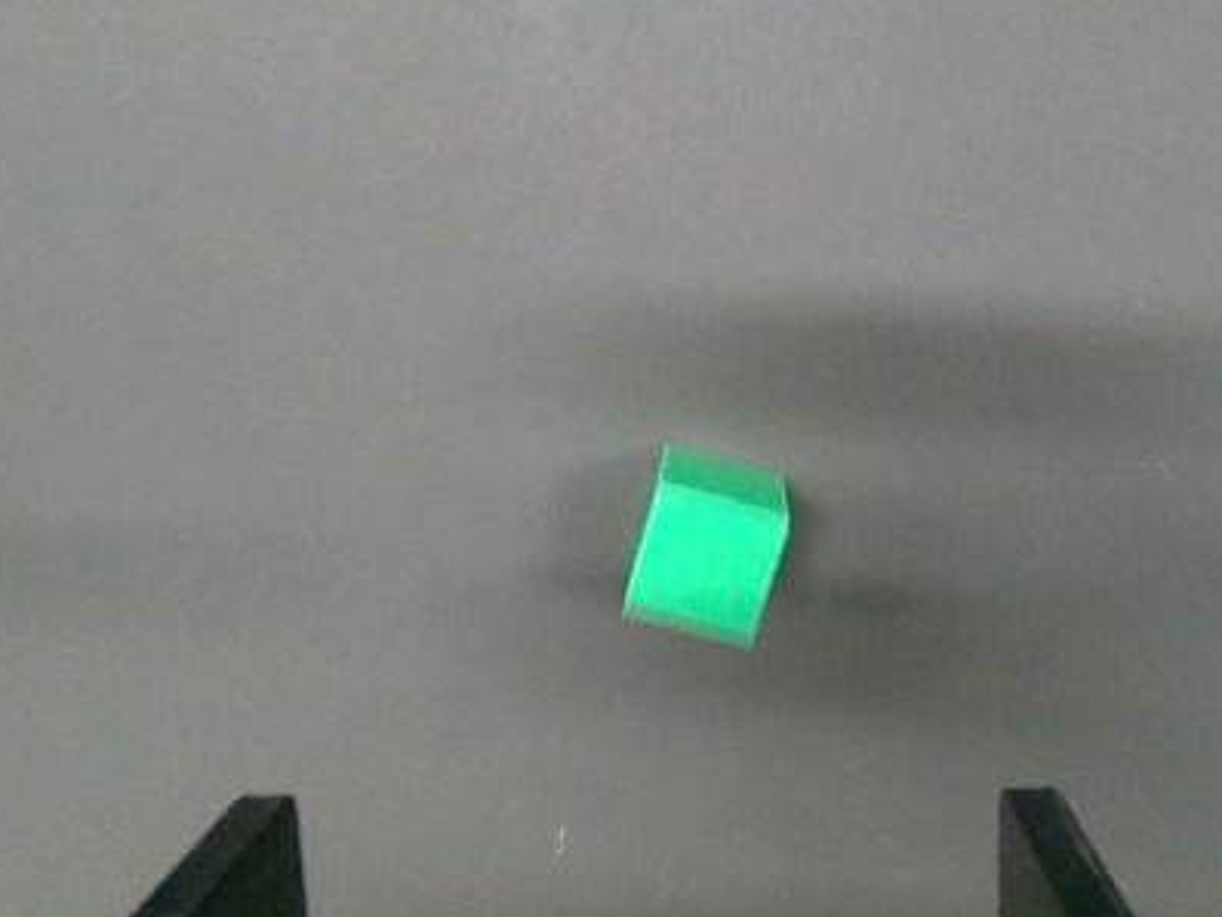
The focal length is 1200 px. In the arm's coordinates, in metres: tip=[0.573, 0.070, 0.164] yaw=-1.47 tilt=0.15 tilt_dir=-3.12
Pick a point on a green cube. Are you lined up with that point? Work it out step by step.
Green cube: pixel (712, 546)
Going straight down, the gripper lands at: (693, 544)
Gap right in the image ≈ 0.004 m
Gap up in the image ≈ 0.000 m
Image right, in the arm's axes = (cos(yaw), sin(yaw)) = (cos(-1.47), sin(-1.47)) = (0.101, -0.995)
Image up, in the arm's axes = (-sin(yaw), cos(yaw)) = (0.995, 0.101)
Move = gap right × image right + gap up × image up = 0.004 × (0.101, -0.995) + 0.000 × (0.995, 0.101) = (0.000, -0.004) m
Goal = tip + move = (0.573, 0.070) + (0.000, -0.004) = (0.573, 0.066) m
Length of the move = √(0.000² + (-0.004)²) = 0.004 m
Lined up (within 0.02 m)? 0.004 < 0.02, so yes
